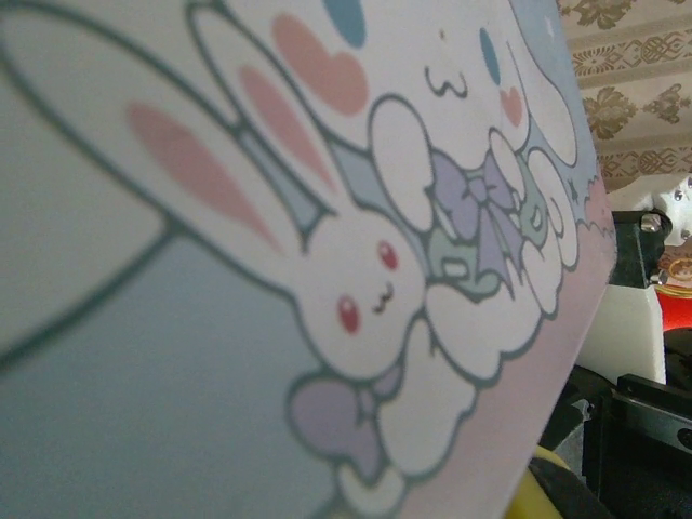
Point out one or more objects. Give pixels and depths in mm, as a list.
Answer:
- pale-blue tin (217, 356): 43 mm

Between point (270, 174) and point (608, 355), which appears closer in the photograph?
point (270, 174)

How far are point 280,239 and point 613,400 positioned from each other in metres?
0.14

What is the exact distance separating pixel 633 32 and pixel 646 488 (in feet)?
2.00

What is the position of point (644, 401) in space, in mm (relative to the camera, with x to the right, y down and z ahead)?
(95, 46, 134)

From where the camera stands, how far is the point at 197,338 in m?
0.04

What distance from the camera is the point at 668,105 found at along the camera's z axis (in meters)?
0.54

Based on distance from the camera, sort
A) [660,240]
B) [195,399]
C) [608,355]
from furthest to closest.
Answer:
[608,355]
[660,240]
[195,399]

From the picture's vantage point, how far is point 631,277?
5.11 inches

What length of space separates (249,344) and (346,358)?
13mm

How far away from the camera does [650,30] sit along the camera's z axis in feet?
1.74

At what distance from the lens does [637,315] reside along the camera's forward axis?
134 mm

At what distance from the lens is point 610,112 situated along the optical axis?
1.863 ft

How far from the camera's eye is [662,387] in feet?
0.43

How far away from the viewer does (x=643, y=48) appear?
21.11 inches

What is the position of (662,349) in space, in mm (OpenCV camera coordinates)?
(103, 30, 138)

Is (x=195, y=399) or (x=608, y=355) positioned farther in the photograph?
(x=608, y=355)
